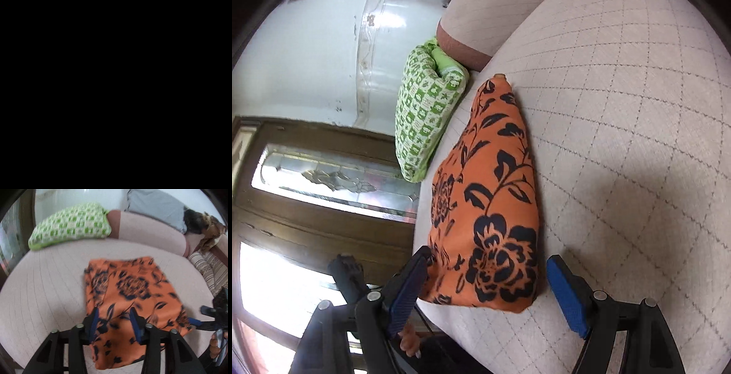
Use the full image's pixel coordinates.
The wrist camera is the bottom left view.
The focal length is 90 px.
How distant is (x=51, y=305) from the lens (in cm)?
18.0

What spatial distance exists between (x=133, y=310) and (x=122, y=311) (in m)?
0.055

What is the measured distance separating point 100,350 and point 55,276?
0.830 feet

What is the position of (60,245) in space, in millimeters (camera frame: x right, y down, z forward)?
(-304, -238, 390)

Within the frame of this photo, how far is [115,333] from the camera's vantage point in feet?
0.455

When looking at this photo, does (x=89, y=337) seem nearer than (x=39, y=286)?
Yes

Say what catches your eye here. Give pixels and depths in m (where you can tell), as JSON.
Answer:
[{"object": "green-and-white checked pillow", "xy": [71, 226], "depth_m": 0.339}, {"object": "grey cushion", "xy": [155, 207]}, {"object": "pale quilted sofa seat", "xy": [50, 288], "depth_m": 0.210}, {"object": "brown patterned cloth", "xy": [211, 230]}, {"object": "striped cushion", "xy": [209, 270]}]

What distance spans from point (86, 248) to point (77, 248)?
0.045 m

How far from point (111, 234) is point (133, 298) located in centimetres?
51.0

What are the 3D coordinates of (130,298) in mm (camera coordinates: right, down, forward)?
(36, 25, 187)

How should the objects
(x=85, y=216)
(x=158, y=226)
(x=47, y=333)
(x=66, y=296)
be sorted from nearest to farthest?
(x=47, y=333) < (x=66, y=296) < (x=85, y=216) < (x=158, y=226)

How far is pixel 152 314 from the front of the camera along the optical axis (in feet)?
0.552

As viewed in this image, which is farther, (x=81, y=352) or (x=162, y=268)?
(x=162, y=268)

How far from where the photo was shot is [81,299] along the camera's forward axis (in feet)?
0.681

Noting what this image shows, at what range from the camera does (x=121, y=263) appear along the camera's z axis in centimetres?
28.4

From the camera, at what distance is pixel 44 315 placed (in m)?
0.158

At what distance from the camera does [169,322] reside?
159 millimetres

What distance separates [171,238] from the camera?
0.525 m
